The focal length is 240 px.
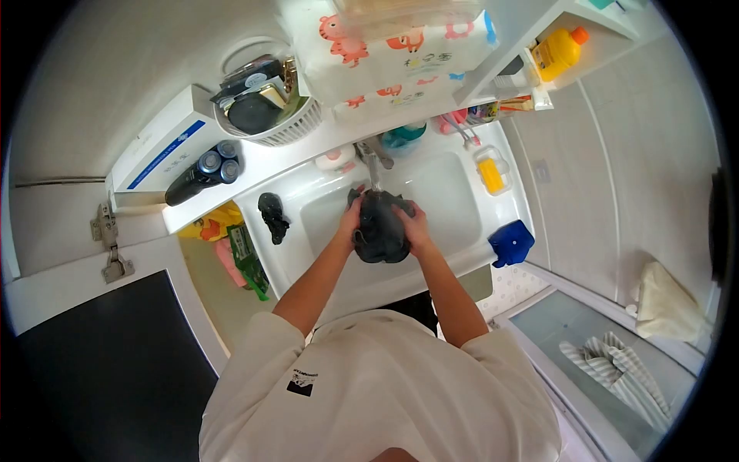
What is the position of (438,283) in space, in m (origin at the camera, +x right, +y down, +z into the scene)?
(0.155, 0.119, 0.461)

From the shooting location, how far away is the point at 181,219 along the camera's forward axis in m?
0.299

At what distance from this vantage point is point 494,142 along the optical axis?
59.4 centimetres

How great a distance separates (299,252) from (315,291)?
9.36 inches

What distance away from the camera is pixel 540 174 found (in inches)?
20.17

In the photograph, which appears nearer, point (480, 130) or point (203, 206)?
point (203, 206)

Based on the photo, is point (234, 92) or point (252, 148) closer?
point (234, 92)

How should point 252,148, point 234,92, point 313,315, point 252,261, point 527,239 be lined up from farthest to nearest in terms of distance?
point 252,261 > point 527,239 > point 313,315 > point 252,148 > point 234,92

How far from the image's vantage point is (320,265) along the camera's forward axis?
50.0 cm

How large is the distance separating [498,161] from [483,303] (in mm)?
1245

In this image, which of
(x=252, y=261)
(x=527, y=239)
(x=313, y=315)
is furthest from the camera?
(x=252, y=261)

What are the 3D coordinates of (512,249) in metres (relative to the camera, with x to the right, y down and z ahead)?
(0.440, 0.071, 0.601)

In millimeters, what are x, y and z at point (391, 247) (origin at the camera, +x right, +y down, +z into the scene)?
(64, 47, 523)

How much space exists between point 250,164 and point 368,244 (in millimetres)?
314

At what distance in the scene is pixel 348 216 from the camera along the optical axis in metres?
0.563

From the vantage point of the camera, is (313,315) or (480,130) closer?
(313,315)

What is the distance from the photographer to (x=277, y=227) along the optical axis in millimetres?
618

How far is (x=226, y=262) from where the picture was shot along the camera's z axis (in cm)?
88.9

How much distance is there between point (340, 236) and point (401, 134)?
10.42 inches

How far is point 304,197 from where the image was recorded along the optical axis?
25.68 inches

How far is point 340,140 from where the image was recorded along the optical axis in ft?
0.911

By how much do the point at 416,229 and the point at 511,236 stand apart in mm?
331

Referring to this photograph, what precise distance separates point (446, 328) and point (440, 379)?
0.620 ft
